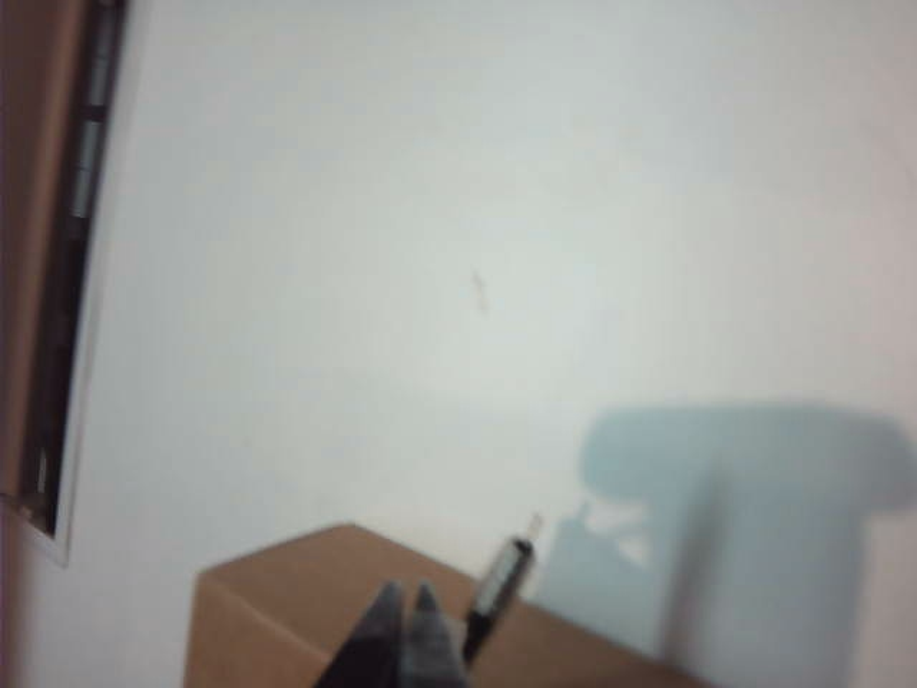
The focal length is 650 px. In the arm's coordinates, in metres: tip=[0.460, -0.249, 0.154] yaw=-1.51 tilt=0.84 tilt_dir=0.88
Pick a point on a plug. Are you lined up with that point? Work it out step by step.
Plug: at (502, 581)
Where the gripper would land if lowered vertically: (692, 497)
Offset right in the picture ≈ -0.019 m
Offset up in the picture ≈ -0.012 m
Picture right, in the arm's axes = (cos(yaw), sin(yaw)) = (cos(-1.51), sin(-1.51)) = (0.061, -0.998)
Picture up, in the arm's axes = (-sin(yaw), cos(yaw)) = (0.998, 0.061)
Move = offset right × picture right + offset up × picture up = -0.019 × (0.061, -0.998) + (-0.012) × (0.998, 0.061) = (-0.013, 0.018) m
New position = tip + move = (0.460, -0.249) + (-0.013, 0.018) = (0.447, -0.231) m
Length of the move = √((-0.013)² + 0.018²) = 0.022 m
Lined up (within 0.02 m)? 0.022 ≥ 0.02, so no
